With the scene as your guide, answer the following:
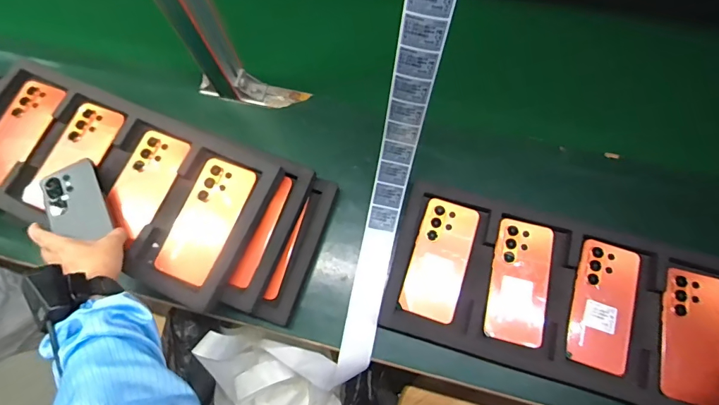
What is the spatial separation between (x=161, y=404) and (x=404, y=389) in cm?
63.9

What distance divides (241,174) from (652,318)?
607mm

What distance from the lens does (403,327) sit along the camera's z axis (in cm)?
55.9

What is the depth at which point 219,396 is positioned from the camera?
845 mm

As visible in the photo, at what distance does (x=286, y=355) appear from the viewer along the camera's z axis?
68.0 cm

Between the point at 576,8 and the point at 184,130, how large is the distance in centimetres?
103.1

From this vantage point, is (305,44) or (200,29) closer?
(200,29)

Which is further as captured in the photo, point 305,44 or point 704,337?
point 305,44

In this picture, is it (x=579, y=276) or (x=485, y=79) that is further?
(x=485, y=79)

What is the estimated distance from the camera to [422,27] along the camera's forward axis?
37.1 cm

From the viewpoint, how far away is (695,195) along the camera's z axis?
2.346 feet

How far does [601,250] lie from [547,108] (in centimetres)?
85.2

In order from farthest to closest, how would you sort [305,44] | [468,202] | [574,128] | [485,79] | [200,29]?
[485,79] > [574,128] > [305,44] > [468,202] > [200,29]

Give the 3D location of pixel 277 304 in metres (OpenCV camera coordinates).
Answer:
(-0.117, 0.144, 0.578)

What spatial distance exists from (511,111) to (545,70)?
21.2cm

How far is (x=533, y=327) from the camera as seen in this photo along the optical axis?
1.845 ft

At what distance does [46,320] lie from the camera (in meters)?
0.372

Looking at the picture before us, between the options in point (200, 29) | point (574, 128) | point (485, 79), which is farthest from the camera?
point (485, 79)

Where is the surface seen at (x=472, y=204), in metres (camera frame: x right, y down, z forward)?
(0.171, 0.003, 0.616)

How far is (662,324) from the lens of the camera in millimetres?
565

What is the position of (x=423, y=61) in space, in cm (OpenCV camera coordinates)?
(6.4, -14.3, 40.4)

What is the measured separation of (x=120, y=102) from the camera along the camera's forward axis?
605 mm

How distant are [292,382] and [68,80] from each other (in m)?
0.667
